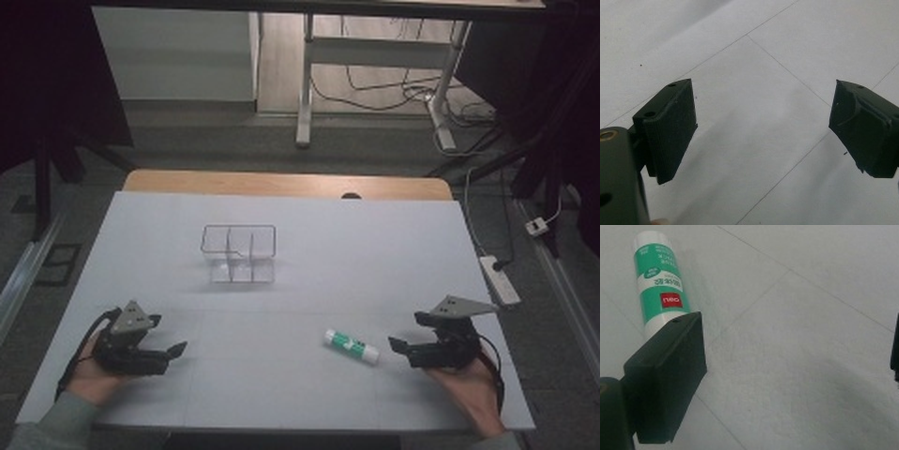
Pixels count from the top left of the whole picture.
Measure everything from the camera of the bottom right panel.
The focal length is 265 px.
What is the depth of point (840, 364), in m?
0.14
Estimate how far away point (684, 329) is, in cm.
8.3
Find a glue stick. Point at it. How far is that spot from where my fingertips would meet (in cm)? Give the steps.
Where the fingertips would meet: pixel (795, 329), depth ≈ 11.2 cm
Glue stick: pixel (656, 283), depth ≈ 14.4 cm
Ahead = object depth − fingertip depth = 14.4 − 11.2 = 3.2 cm
Right of the fingertips ≈ -7.3 cm
Down from the fingertips ≈ -2.3 cm
Total distance = √(ahead² + right² + down²) = √(3.2² + (-7.3)² + (-2.3)²) = 8.3 cm
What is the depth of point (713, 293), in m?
0.17
